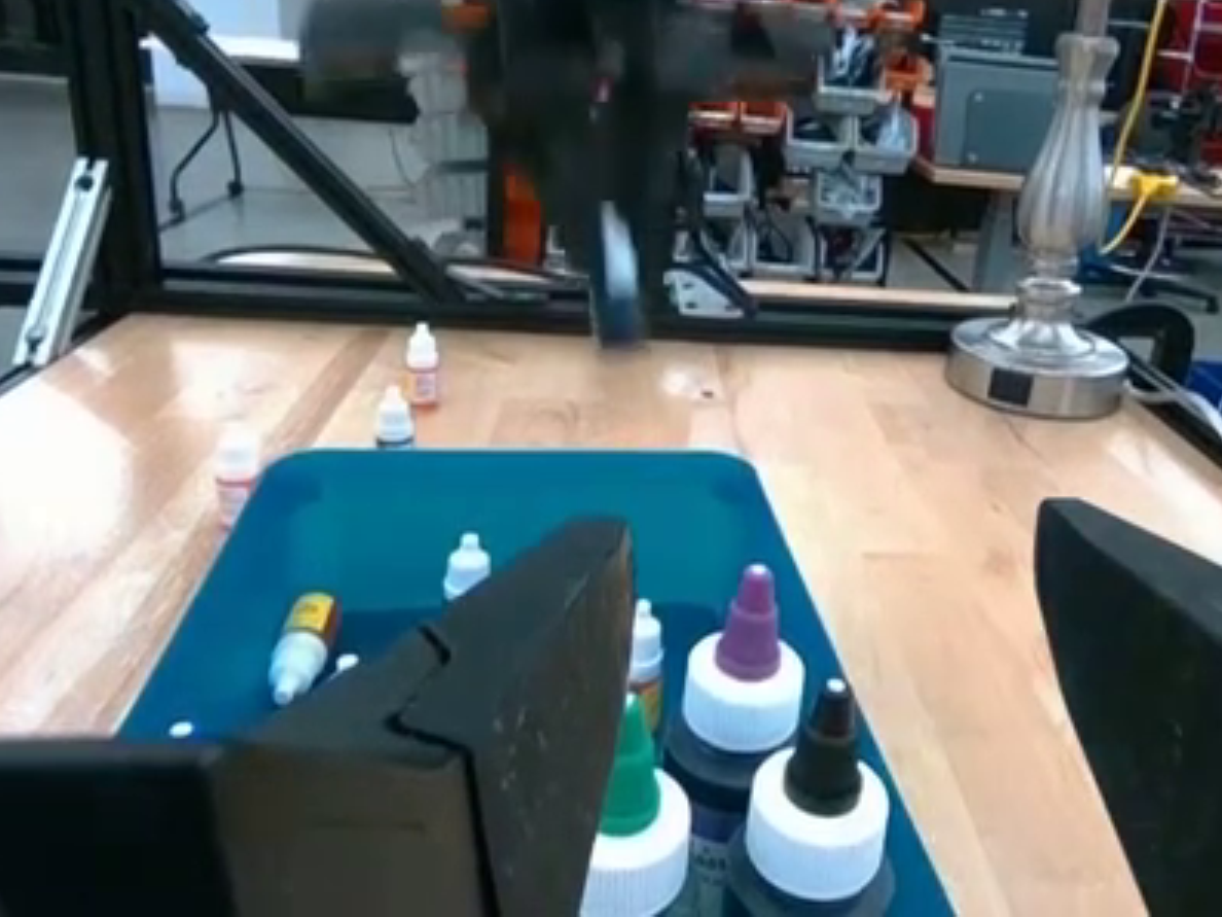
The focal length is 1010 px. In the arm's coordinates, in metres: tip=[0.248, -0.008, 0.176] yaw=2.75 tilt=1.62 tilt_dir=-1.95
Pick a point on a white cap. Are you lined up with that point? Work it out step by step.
White cap: at (816, 853)
Going straight down, the gripper lands: below the picture
Error right in the picture ≈ 0.011 m
Error up in the picture ≈ 0.053 m
Picture right, in the arm's axes = (cos(yaw), sin(yaw)) = (cos(2.75), sin(2.75)) = (-0.924, 0.382)
Picture up, in the arm's axes = (-sin(yaw), cos(yaw)) = (-0.382, -0.924)
Move = error right × picture right + error up × picture up = 0.011 × (-0.924, 0.382) + 0.053 × (-0.382, -0.924) = (-0.030, -0.045) m
Target = tip + move = (0.248, -0.008) + (-0.030, -0.045) = (0.218, -0.053) m
Length of the move = √((-0.030)² + (-0.045)²) = 0.054 m
Lined up (within 0.02 m)? 0.054 ≥ 0.02, so no
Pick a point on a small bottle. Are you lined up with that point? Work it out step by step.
Small bottle: at (300, 649)
Going straight down, the gripper lands: below the picture
Error right in the picture ≈ -0.153 m
Error up in the picture ≈ 0.203 m
Picture right, in the arm's axes = (cos(yaw), sin(yaw)) = (cos(2.75), sin(2.75)) = (-0.924, 0.382)
Picture up, in the arm's axes = (-sin(yaw), cos(yaw)) = (-0.382, -0.924)
Move = error right × picture right + error up × picture up = -0.153 × (-0.924, 0.382) + 0.203 × (-0.382, -0.924) = (0.064, -0.246) m
Target = tip + move = (0.248, -0.008) + (0.064, -0.246) = (0.312, -0.254) m
Length of the move = √(0.064² + (-0.246)²) = 0.254 m
Lined up (within 0.02 m)? 0.254 ≥ 0.02, so no
